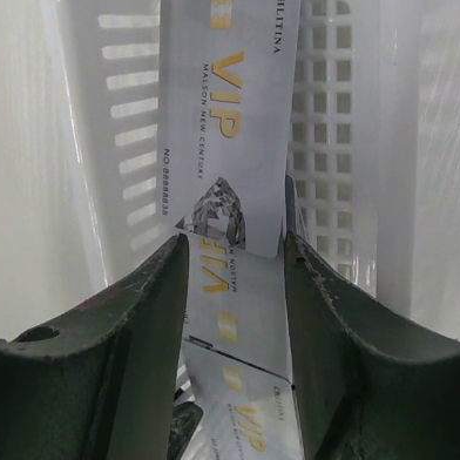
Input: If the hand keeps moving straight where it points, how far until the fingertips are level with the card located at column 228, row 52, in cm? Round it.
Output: Roughly 4 cm ahead of the tips.
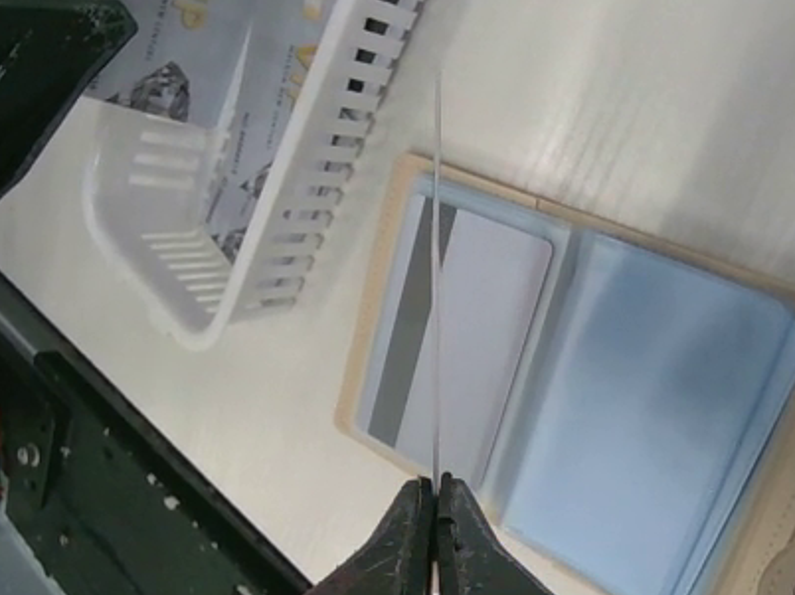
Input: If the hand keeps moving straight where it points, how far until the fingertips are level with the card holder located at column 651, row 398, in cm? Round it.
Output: Roughly 5 cm ahead of the tips.
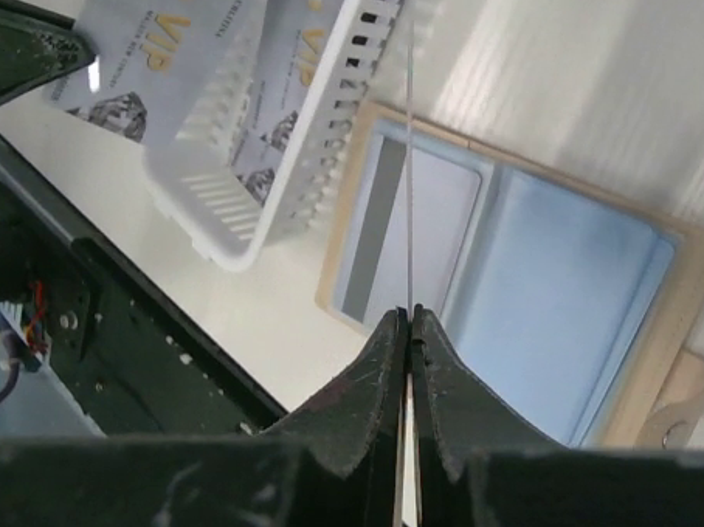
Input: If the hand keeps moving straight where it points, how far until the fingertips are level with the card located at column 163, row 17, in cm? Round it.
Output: Roughly 15 cm ahead of the tips.
